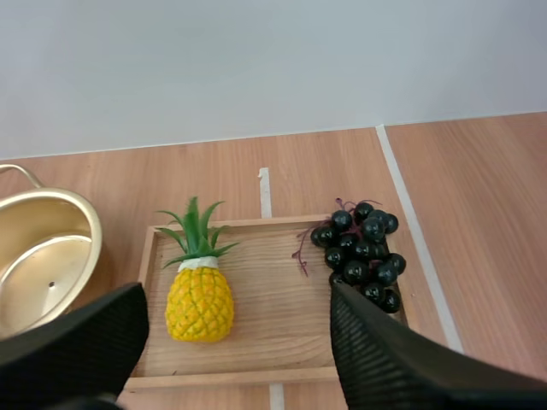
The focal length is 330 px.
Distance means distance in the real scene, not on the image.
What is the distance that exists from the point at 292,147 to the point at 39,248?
329 mm

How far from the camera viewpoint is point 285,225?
1.191 feet

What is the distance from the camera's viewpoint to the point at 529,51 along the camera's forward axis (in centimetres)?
38.4

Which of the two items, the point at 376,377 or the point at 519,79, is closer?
the point at 376,377

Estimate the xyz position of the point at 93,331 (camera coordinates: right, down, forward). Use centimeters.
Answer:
(-4.7, 3.2, 8.4)

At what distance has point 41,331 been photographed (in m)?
0.075

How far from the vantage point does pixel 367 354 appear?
0.082 meters

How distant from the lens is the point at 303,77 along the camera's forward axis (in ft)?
1.291

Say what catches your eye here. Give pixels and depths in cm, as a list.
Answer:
- desk (479,213): 37.2 cm
- pot (43,256): 37.4 cm
- wooden tray (282,325): 31.5 cm
- grapes (359,252): 29.7 cm
- pineapple (199,303): 27.4 cm

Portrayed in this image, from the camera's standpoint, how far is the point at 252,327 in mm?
316

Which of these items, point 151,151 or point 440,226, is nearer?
point 440,226

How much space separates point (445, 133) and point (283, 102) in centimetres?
22.2

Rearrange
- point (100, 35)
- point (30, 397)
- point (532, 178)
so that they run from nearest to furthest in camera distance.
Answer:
point (30, 397) < point (100, 35) < point (532, 178)

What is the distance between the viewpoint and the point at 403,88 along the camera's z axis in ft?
1.364

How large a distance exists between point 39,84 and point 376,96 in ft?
1.317

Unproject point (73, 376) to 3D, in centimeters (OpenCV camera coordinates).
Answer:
(-4.7, 3.9, 7.6)

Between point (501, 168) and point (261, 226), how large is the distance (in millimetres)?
303

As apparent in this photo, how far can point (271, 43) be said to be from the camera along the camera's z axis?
356mm
